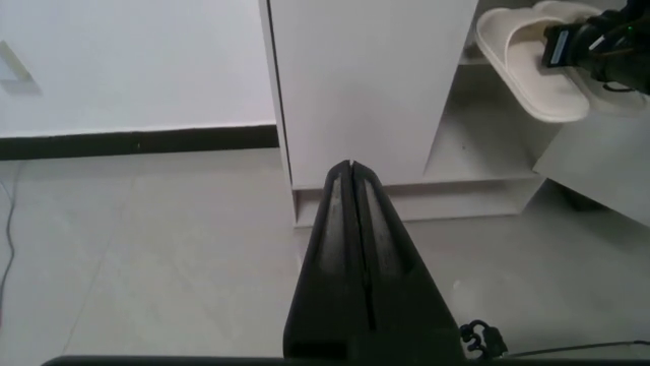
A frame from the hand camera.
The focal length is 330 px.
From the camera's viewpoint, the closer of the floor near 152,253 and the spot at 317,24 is the spot at 317,24.
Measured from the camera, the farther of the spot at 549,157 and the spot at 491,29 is the spot at 549,157.
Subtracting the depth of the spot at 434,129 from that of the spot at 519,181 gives 0.164 m.
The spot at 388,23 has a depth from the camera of 0.359 m.
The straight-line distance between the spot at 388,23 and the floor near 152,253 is 0.566 m.
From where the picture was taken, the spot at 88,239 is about 0.645 m away.
